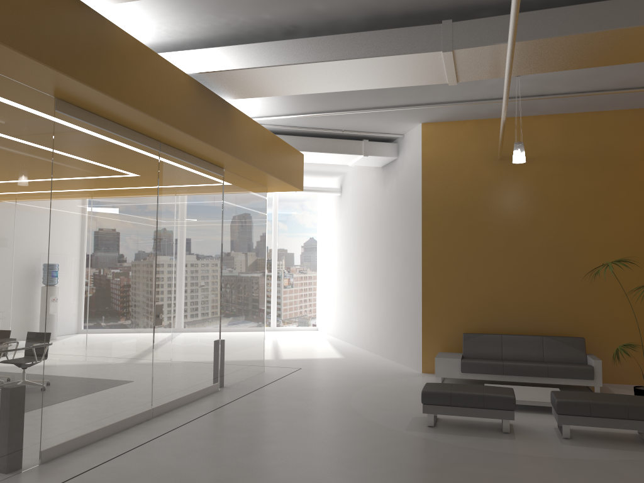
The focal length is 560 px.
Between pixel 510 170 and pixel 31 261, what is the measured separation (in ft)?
25.2

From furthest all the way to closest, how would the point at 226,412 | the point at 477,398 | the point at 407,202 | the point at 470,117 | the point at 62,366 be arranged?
1. the point at 407,202
2. the point at 470,117
3. the point at 226,412
4. the point at 477,398
5. the point at 62,366

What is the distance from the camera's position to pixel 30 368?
4795 mm

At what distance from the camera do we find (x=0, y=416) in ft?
14.8

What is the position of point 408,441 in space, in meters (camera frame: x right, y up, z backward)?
(0.88, -2.04, -5.69)

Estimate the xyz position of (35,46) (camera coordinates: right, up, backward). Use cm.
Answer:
(-218, 148, -424)

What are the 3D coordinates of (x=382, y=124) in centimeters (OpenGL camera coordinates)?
(111, 216, -1031)

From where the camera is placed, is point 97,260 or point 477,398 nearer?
point 97,260

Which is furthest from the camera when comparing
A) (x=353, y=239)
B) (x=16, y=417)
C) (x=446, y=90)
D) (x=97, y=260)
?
(x=353, y=239)

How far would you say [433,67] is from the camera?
20.4 feet

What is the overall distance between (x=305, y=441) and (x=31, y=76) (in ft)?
13.8

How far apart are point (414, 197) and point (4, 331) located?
7436 millimetres

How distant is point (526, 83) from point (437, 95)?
1.30 meters

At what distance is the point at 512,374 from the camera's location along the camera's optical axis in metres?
8.45

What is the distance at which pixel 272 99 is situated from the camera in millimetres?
8891

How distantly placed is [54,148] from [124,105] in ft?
2.48

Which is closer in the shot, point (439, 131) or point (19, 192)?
point (19, 192)

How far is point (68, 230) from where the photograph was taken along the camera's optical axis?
5267 mm

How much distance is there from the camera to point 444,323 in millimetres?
9827

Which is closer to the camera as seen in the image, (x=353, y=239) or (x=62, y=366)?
(x=62, y=366)

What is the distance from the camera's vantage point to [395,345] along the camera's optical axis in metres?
11.1

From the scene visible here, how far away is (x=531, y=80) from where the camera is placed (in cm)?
796

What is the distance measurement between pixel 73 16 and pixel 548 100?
23.1 ft
